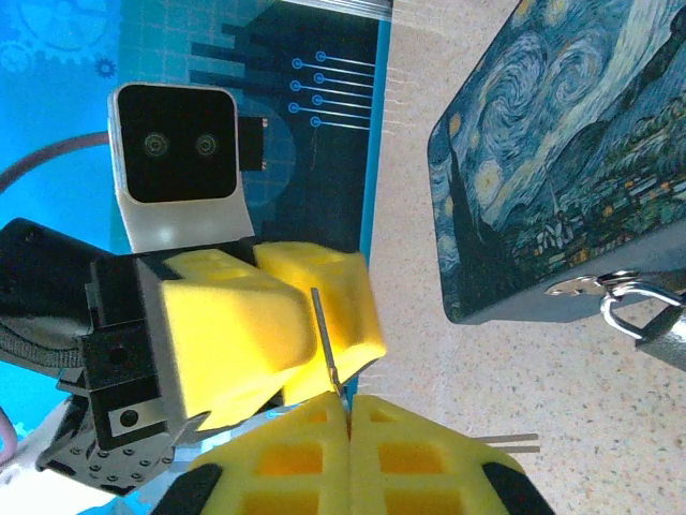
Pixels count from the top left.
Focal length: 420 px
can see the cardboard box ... False.
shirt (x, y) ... Shirt not visible.
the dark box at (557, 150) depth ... 159mm.
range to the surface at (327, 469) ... 62mm.
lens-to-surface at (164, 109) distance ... 156mm.
